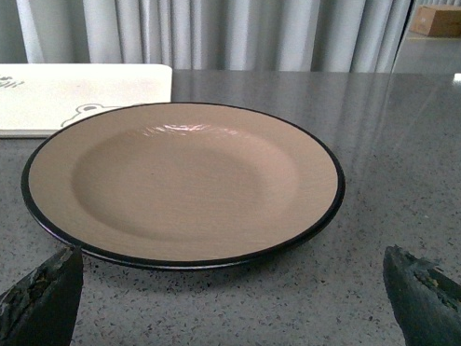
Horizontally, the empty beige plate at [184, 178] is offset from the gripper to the left.
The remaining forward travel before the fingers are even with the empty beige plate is nineteen centimetres.
